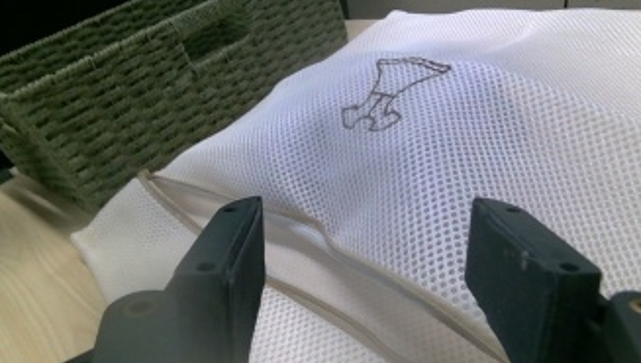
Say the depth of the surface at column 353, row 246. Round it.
22 centimeters or so.
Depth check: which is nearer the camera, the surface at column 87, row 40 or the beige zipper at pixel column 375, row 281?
the beige zipper at pixel column 375, row 281
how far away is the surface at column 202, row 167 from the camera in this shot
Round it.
About 32 centimeters.
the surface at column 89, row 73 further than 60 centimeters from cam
No
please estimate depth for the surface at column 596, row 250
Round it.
Approximately 18 centimeters.
